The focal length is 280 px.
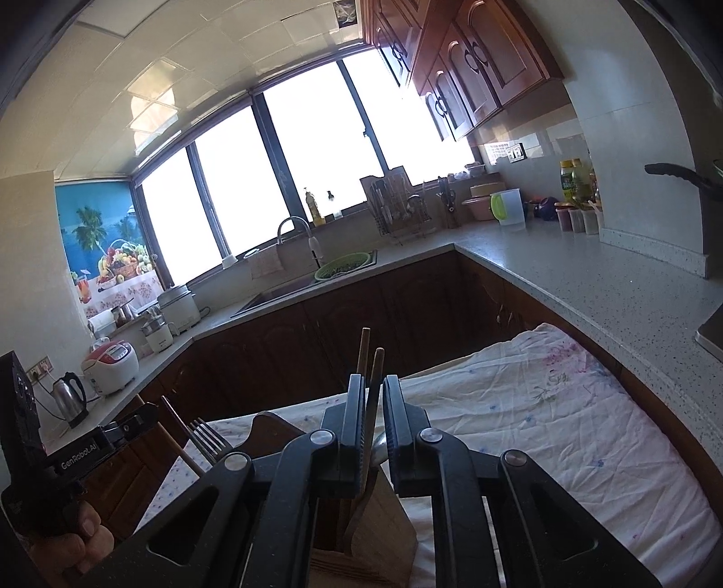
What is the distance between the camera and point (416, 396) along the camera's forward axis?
1.345 ft

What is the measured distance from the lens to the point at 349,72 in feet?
4.721

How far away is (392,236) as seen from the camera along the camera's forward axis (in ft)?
4.947

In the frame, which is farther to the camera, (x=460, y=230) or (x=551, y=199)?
(x=460, y=230)

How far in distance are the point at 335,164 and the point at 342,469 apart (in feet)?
6.340

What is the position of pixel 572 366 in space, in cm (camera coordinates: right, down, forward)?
(30.3, 8.2, 32.5)

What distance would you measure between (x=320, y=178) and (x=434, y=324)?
1.237 m

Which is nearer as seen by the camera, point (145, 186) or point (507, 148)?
point (507, 148)

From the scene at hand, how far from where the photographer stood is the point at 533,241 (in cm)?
75.5

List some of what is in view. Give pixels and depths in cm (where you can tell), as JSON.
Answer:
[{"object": "rice cooker", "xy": [111, 367]}, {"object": "fork", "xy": [206, 437], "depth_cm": 20.3}, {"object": "grey counter", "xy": [588, 272], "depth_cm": 44.3}]

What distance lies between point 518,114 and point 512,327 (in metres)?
0.836

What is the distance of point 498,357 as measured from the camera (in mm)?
416

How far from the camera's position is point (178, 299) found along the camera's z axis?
1.550m

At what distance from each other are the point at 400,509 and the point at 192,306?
1.932 meters

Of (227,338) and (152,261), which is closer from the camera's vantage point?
(227,338)

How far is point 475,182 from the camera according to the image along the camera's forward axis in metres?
1.496

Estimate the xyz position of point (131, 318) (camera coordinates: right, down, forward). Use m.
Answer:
(-1.589, 0.054, 1.378)

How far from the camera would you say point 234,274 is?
5.863 ft
